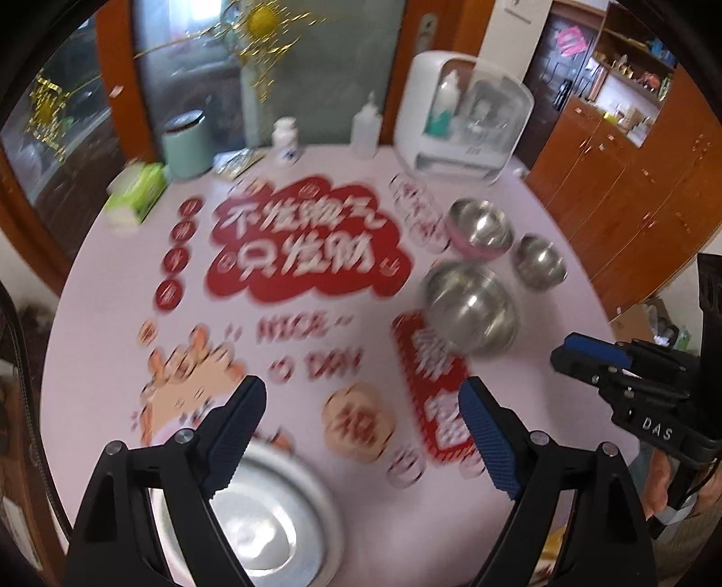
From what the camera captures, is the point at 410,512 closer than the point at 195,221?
Yes

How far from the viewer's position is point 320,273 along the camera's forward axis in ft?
1.333

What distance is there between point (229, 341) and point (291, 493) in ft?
0.673

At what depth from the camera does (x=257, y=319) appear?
1.173 ft

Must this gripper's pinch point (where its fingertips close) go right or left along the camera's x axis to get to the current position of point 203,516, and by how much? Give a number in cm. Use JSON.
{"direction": "left", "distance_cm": 3.6}

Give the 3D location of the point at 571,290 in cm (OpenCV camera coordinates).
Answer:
(45.8, -3.4, 47.2)

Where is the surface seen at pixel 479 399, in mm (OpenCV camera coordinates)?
(45, 35, 94)

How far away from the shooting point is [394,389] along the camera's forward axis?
1.101 ft

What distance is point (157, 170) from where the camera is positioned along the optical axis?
42.4 cm

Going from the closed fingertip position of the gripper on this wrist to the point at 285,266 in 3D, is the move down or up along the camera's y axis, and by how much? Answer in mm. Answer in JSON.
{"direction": "up", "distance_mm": 95}

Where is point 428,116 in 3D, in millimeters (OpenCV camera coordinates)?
(135, -369, 438)

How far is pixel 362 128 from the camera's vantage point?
1.687 ft

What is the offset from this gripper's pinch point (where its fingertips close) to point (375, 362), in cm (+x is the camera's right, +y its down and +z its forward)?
(2.1, 3.7, 21.9)

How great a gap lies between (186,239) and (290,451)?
15.07 inches

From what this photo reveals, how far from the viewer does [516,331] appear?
1.136 ft

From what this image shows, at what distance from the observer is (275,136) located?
477 millimetres

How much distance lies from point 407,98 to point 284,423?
0.632 metres

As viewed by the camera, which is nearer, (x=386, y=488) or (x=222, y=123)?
(x=386, y=488)

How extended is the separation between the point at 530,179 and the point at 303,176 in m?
2.219

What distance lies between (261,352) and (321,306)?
103 mm

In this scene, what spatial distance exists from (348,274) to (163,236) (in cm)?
35.4

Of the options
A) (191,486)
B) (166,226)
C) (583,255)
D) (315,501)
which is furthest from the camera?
(583,255)

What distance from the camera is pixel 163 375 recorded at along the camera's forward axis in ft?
0.971

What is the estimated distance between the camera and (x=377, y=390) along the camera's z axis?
0.332 metres

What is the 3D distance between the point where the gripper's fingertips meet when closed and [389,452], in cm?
21.7

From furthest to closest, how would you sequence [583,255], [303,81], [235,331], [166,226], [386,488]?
[583,255]
[303,81]
[166,226]
[235,331]
[386,488]
